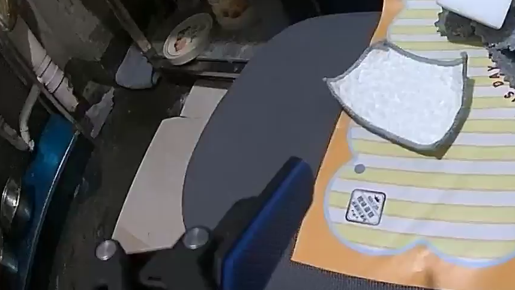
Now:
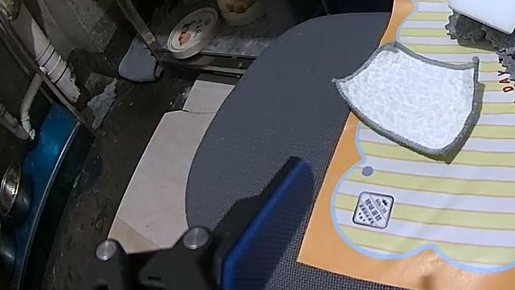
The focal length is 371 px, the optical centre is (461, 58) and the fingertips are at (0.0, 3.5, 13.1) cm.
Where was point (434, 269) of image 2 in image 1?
[427, 264]
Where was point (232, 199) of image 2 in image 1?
[231, 200]
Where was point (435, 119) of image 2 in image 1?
[426, 116]
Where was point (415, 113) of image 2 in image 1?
[406, 109]
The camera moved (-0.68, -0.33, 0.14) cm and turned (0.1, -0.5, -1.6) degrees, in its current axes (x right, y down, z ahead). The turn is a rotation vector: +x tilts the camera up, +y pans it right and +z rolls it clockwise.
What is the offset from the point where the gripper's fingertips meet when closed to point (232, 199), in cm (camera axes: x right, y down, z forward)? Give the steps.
Match in image 1: (231, 200)
Lens distortion: too large to triangulate
Depth by eye ≈ 27.3 cm
Right of the camera ≈ -20.9 cm
Down from the camera ≈ 12.9 cm
From the fingertips = (right, down, depth) − fingertips = (-20.9, 12.9, 27.3) − (0.0, 3.5, 13.1) = (-20.9, 9.4, 14.2) cm
If I closed now, would that point be between the fingertips? no
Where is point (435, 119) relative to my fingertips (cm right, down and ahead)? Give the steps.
Match in image 1: (426, 116)
Lens distortion: small
Corrected for the turn = (426, 116) rotated by (-0.1, 0.5, 1.6) degrees = (428, 116)
Disparity in x = 428 − 435 = -7 px, too small to triangulate
Depth by eye ≈ 32.5 cm
Right of the camera = (x − centre x) × depth ÷ focal length = (435 − 461) × 32.5 ÷ 371 = -2.3 cm
Down from the camera = (y − centre y) × depth ÷ focal length = (119 − 58) × 32.5 ÷ 371 = 5.3 cm
From the fingertips = (right, down, depth) − fingertips = (-2.3, 5.3, 32.5) − (0.0, 3.5, 13.1) = (-2.3, 1.8, 19.4) cm
If I closed now, would that point be between the fingertips? no
